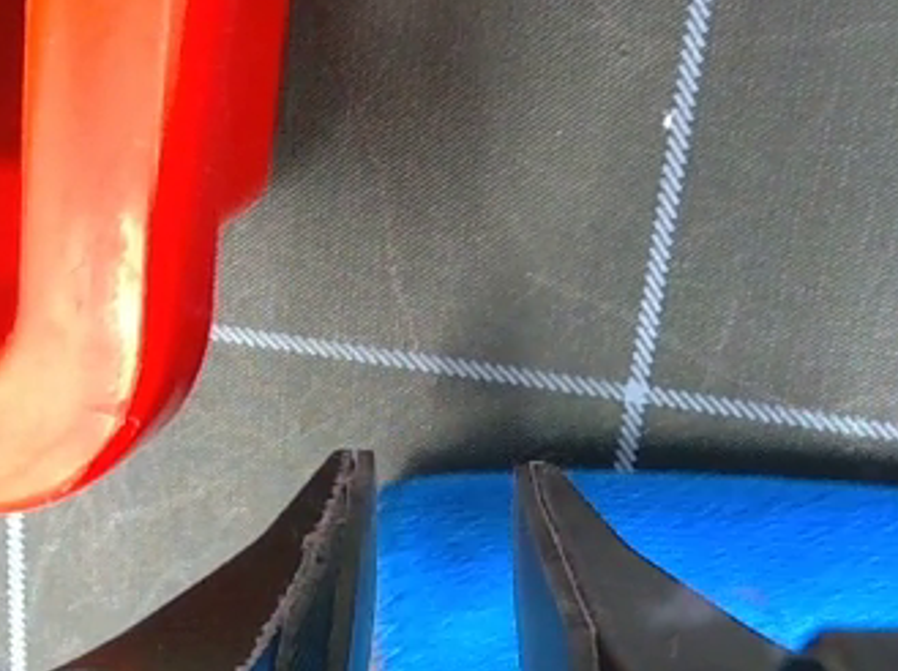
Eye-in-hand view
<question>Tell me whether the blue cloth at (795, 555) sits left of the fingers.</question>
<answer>no</answer>
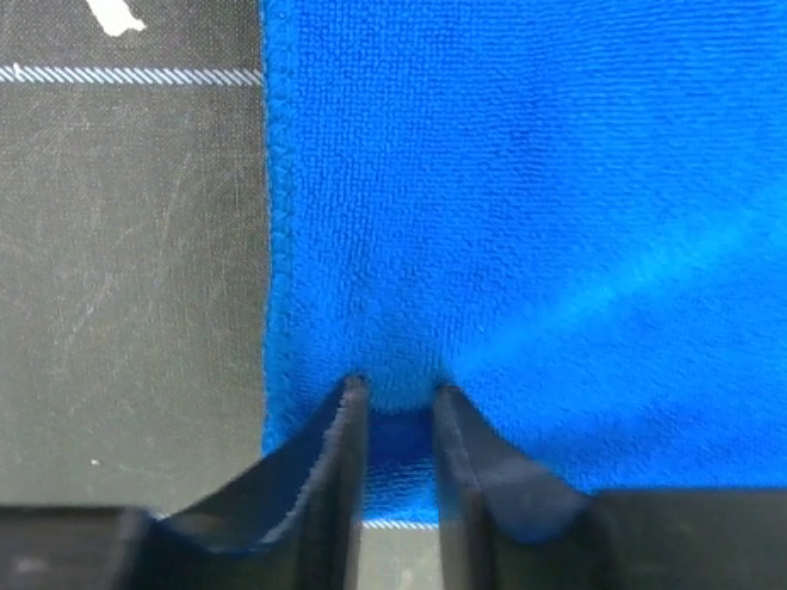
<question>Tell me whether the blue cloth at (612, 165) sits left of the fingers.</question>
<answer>no</answer>
